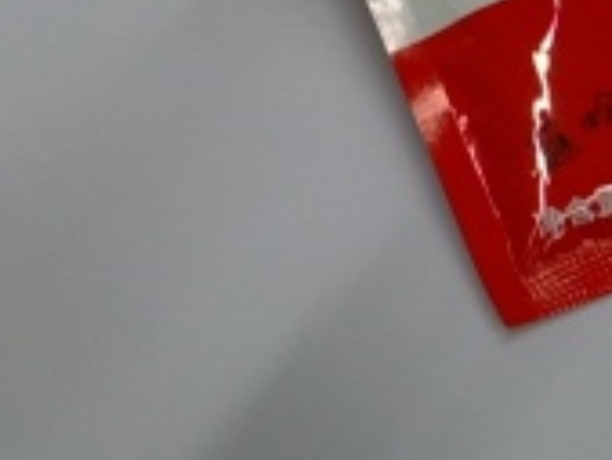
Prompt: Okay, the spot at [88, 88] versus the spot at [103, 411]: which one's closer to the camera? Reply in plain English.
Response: Out of the spot at [88, 88] and the spot at [103, 411], closest to the camera is the spot at [103, 411].

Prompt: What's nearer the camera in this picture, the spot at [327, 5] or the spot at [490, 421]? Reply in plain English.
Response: Looking at the spot at [327, 5] and the spot at [490, 421], what sits nearer the lens is the spot at [490, 421].

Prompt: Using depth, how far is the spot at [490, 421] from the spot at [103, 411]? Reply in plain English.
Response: The 3D distance between the spot at [490, 421] and the spot at [103, 411] comes to 7.6 centimetres.

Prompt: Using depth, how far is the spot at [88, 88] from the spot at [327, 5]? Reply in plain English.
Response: The 3D distance between the spot at [88, 88] and the spot at [327, 5] comes to 6.4 centimetres.

